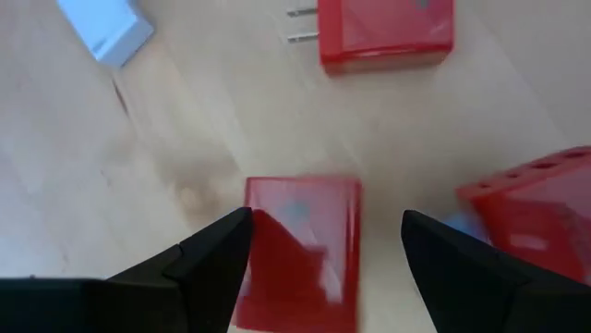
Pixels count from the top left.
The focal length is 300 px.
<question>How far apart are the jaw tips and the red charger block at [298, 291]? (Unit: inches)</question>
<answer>1.1 in.</answer>
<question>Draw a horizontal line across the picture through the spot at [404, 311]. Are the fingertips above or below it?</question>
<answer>Above.</answer>
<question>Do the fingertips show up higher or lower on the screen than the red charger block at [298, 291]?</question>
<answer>Higher.</answer>
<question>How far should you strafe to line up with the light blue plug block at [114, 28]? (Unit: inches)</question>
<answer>Left 4.5 in.</answer>
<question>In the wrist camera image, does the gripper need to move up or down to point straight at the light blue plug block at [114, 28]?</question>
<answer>Up.</answer>
